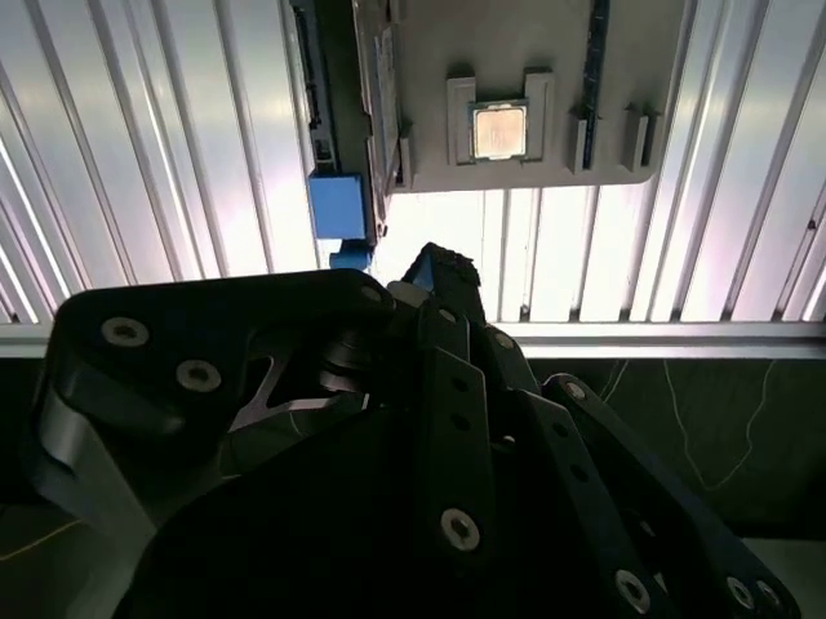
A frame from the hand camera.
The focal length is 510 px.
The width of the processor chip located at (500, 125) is 3.3 centimetres.
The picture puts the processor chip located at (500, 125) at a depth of 31.9 centimetres.
